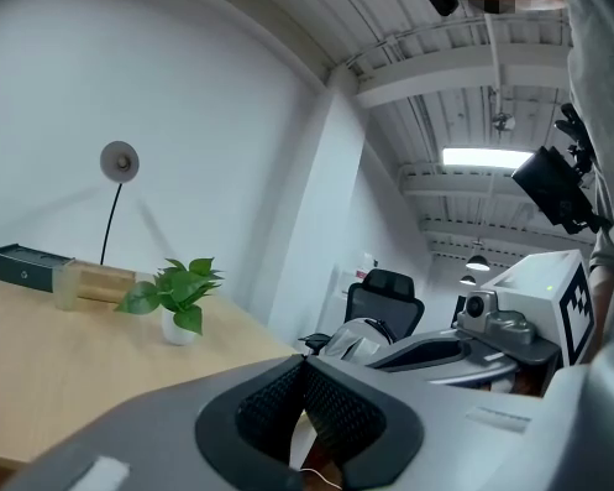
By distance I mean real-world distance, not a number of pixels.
straight-line distance pixel (206, 182) to pixel (371, 177) ... 2.0 m
farther one between pixel (461, 262) and pixel (206, 182) ... Pixel (461, 262)
closer to camera (pixel (300, 162) vs pixel (371, 177)) ... Pixel (300, 162)
